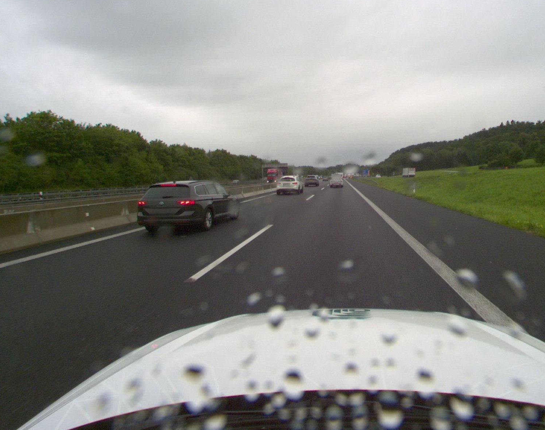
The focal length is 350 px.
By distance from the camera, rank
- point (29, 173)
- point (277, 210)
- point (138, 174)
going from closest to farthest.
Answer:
point (277, 210) < point (29, 173) < point (138, 174)

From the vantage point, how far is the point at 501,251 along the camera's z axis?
635 cm

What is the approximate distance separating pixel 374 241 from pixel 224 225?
209 inches

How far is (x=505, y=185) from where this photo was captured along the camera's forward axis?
64.6 feet

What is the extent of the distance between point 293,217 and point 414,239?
6.21 meters

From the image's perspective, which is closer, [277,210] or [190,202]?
[190,202]

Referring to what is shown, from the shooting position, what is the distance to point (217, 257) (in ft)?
24.0

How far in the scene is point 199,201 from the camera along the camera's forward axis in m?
10.1

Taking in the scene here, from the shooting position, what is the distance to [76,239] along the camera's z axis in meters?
10.5

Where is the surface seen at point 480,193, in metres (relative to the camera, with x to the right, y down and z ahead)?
(13.45, -1.30, 20.79)

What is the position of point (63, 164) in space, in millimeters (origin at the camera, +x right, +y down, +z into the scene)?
(-35257, -9206, 69028)

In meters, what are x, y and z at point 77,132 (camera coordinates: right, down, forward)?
(-34.40, -15.20, 71.08)

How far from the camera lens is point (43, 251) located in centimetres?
885

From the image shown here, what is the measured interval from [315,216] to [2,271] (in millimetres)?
9074

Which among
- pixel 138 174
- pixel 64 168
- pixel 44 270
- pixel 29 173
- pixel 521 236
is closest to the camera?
pixel 44 270

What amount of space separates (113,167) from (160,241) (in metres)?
74.2

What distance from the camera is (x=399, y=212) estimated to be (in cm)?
1401

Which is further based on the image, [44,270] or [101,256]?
[101,256]

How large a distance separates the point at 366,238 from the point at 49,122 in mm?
72375

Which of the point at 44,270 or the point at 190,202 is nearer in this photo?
the point at 44,270

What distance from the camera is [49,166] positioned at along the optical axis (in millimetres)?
66309

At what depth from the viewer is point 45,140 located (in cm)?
6551

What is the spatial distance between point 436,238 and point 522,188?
42.3 ft
